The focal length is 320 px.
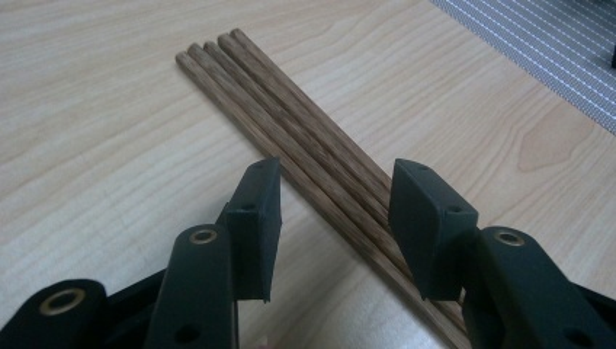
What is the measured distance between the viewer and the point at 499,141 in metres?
0.16

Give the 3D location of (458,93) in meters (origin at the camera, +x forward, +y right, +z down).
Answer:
(0.174, 0.083, -0.045)

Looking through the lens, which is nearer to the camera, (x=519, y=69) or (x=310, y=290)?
(x=310, y=290)

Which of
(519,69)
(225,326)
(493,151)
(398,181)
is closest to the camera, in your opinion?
(225,326)

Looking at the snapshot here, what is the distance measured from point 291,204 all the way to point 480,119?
11.3cm

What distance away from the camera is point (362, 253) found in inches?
4.72

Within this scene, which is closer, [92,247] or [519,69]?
[92,247]

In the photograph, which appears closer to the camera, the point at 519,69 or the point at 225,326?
the point at 225,326

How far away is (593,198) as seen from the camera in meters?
0.15

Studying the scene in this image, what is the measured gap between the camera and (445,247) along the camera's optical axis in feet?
0.24

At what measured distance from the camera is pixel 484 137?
0.528 feet

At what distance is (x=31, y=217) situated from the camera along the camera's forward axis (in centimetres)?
11.2

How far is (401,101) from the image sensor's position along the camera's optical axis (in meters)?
0.17

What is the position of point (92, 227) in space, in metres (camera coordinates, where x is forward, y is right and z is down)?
(0.113, -0.078, 0.019)

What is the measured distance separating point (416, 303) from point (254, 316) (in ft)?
0.19

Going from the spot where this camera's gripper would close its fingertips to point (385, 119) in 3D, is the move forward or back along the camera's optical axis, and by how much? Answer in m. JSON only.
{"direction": "forward", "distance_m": 0.044}

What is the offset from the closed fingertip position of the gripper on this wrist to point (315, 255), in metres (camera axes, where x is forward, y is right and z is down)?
(0.006, -0.007, 0.023)

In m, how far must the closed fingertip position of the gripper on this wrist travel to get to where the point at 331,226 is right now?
0.02

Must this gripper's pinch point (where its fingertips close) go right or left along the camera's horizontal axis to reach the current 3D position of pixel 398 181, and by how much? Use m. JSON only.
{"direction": "right", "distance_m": 0.018}

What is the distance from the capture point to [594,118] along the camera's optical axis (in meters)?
0.18

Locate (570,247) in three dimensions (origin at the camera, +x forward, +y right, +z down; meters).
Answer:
(0.136, 0.114, 0.032)

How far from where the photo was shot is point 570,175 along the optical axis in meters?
0.16

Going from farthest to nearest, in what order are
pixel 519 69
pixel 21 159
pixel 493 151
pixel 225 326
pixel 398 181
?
1. pixel 519 69
2. pixel 493 151
3. pixel 21 159
4. pixel 398 181
5. pixel 225 326

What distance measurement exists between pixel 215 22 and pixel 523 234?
0.18 m

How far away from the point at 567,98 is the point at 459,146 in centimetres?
9.0

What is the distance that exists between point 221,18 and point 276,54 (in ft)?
0.14

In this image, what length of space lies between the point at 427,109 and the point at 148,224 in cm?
14.1
